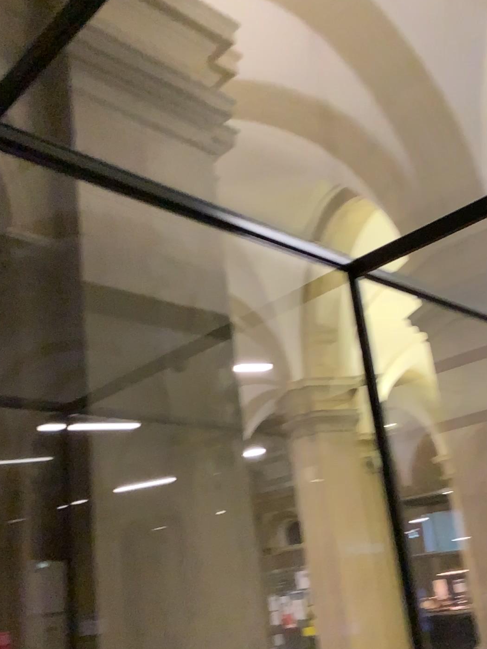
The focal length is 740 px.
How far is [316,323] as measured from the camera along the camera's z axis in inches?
139

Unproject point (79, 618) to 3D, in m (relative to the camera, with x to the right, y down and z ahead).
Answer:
(-0.57, 1.03, 2.53)

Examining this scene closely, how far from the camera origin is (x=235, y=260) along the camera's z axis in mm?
3487

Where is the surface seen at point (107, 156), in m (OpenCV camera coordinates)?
(-0.48, -0.59, 2.62)

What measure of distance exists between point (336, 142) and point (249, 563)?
65.9 inches

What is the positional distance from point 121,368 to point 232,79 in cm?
125

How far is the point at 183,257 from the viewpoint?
3321 millimetres

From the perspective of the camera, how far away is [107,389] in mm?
2946

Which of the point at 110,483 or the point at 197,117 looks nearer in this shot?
the point at 197,117

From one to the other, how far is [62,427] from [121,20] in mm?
1487

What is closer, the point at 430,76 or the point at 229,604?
the point at 430,76

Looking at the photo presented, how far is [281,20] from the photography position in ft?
7.01

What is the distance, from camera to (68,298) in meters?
2.96

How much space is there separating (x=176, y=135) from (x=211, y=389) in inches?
43.8

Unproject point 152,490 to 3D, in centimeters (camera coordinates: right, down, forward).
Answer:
(-34, 63, 278)

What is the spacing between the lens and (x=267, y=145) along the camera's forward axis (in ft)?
9.15

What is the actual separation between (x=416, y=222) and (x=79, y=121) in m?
1.65

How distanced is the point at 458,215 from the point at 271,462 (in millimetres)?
1354

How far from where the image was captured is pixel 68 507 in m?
2.70

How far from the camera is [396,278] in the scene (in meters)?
3.80

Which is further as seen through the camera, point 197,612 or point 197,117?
point 197,612
